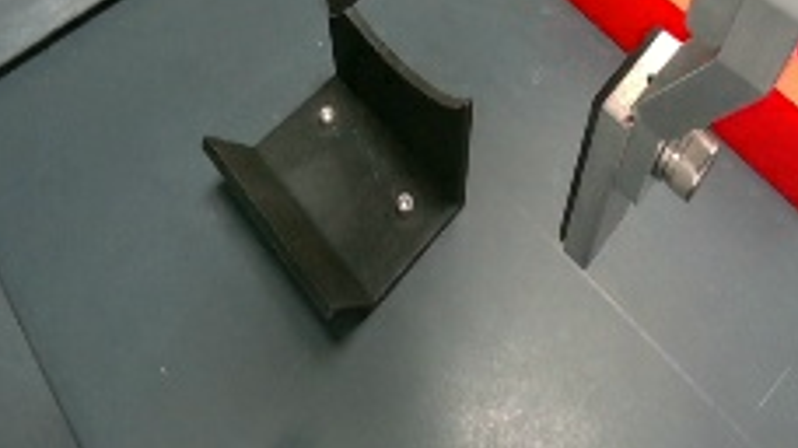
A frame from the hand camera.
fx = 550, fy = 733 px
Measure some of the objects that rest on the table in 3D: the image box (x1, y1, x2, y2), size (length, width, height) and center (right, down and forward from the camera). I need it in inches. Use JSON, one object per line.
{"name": "black metal bracket", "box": [203, 10, 472, 318], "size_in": [4.6, 4.1, 2.3], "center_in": [-1.5, -1.2, 12.8]}

